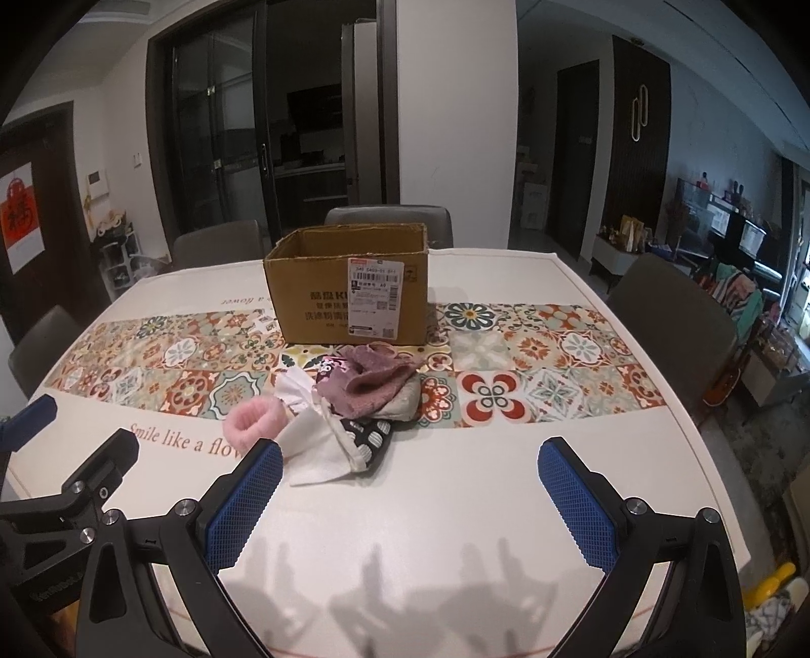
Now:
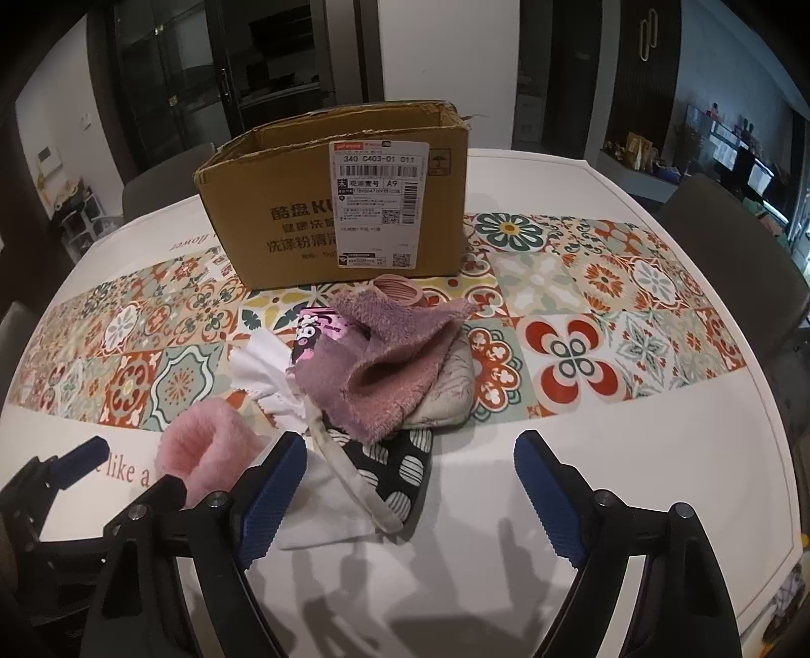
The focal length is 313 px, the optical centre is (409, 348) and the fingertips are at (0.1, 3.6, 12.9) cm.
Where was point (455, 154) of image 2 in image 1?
[419, 269]
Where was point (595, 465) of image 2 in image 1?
[491, 456]
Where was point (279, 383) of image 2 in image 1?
[306, 396]
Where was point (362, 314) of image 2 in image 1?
[357, 357]
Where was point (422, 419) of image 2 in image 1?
[384, 412]
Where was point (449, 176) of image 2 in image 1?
[416, 282]
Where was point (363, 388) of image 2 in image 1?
[354, 393]
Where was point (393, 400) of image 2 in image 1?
[369, 399]
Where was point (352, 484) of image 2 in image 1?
[341, 437]
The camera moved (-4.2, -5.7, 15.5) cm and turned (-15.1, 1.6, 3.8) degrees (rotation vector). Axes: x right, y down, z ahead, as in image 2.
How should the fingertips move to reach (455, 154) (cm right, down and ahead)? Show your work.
Match in image 1: (419, 269)
Lens distortion: too large to triangulate
Estimated depth ≈ 19.6 cm
Right of the camera ≈ 3.3 cm
Down from the camera ≈ -14.3 cm
From the fingertips = (right, down, depth) - fingertips = (3.3, -14.3, 19.6) - (0.1, 3.6, 12.9) = (3.2, -17.9, 6.7) cm
Between the fingers? no
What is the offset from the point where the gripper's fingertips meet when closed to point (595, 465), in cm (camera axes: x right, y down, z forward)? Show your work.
Match in image 1: (491, 456)
Lens distortion: too large to triangulate
Estimated depth ≈ 18.3 cm
Right of the camera ≈ 13.2 cm
Down from the camera ≈ 8.3 cm
From the fingertips = (right, down, depth) - fingertips = (13.2, 8.3, 18.3) - (0.1, 3.6, 12.9) = (13.1, 4.7, 5.4) cm
Between the fingers? no
